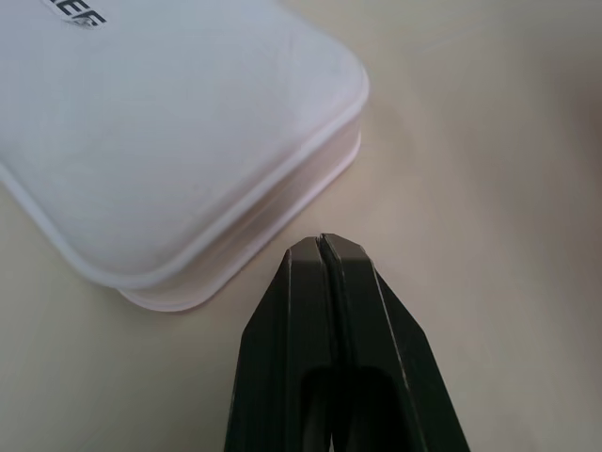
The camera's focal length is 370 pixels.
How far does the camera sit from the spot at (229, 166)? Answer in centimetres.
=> 8.2 centimetres.
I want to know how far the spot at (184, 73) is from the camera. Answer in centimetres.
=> 9.5 centimetres.
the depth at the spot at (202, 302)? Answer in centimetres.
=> 10.0 centimetres.
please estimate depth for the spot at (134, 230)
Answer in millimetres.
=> 77 millimetres.
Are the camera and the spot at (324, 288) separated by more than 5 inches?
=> No.
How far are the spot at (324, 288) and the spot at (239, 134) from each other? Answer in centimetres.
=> 4.2 centimetres.
